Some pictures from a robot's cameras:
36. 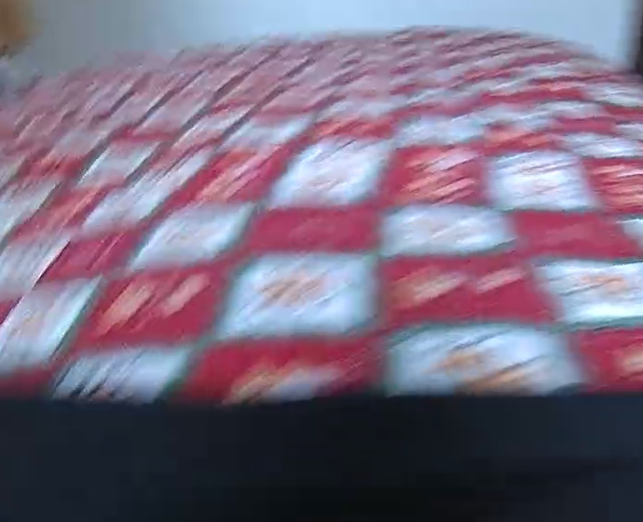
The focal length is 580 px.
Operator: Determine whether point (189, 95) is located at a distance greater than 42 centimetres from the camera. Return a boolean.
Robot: True
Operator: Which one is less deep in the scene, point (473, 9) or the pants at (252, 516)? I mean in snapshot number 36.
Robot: The pants at (252, 516)
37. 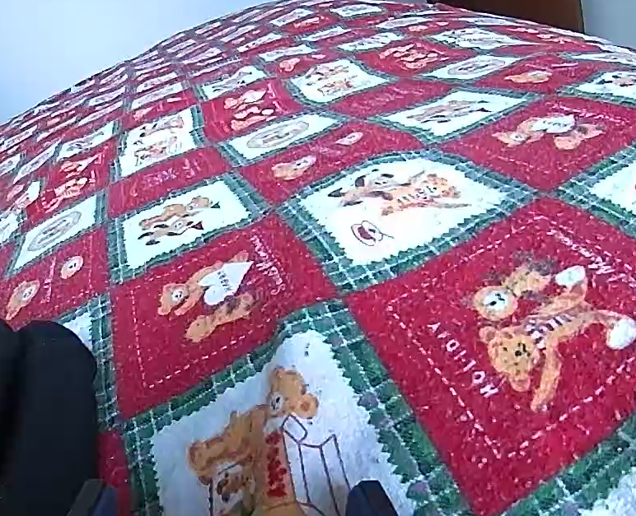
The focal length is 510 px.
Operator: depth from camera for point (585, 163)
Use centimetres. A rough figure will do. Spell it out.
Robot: Twenty centimetres
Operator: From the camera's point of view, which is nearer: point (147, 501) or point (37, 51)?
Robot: Point (147, 501)
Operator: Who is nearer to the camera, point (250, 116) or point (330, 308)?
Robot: Point (330, 308)
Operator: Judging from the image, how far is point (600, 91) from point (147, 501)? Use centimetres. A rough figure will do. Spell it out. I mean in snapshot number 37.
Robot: Thirty-one centimetres
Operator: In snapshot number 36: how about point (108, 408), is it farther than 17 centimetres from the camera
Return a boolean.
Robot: True
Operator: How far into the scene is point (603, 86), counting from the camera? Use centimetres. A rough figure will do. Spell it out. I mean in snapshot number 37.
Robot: Twenty-six centimetres
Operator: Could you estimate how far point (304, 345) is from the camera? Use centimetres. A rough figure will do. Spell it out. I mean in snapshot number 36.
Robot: Thirty centimetres
